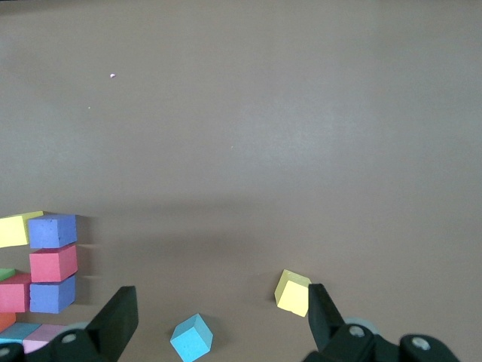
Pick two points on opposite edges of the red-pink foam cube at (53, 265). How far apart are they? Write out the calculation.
Actual size ≈ 6.7 cm
Edges: (52, 248), (55, 281)
Apparent size = √((55 - 52)² + (281 - 248)²) = 33 px
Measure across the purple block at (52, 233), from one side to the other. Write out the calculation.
Actual size ≈ 6.5 cm
Edges: (51, 215), (53, 247)
Apparent size = √((53 - 51)² + (247 - 215)²) = 32 px
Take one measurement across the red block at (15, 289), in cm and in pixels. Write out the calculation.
Actual size ≈ 7.4 cm
Edges: (15, 275), (15, 311)
Apparent size = 311 - 275 = 36 px
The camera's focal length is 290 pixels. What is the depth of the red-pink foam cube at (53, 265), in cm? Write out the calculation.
Distance from the camera = focal length × actual size / apparent size = 290 × 6.7 / 33 = 58.9 cm
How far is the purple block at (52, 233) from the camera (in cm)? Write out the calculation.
Distance from the camera = focal length × actual size / apparent size = 290 × 6.5 / 32 = 58.9 cm
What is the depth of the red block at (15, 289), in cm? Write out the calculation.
Distance from the camera = focal length × actual size / apparent size = 290 × 7.4 / 36 = 59.6 cm
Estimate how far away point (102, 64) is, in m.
0.611
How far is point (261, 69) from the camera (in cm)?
60.3
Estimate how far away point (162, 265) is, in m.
0.637
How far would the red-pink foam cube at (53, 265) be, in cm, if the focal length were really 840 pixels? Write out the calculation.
Distance from the camera = focal length × actual size / apparent size = 840 × 6.7 / 33 = 170.5 cm
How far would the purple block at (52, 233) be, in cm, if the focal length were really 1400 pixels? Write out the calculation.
Distance from the camera = focal length × actual size / apparent size = 1400 × 6.5 / 32 = 284.4 cm
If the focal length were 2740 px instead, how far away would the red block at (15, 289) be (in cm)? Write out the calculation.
Distance from the camera = focal length × actual size / apparent size = 2740 × 7.4 / 36 = 563.2 cm
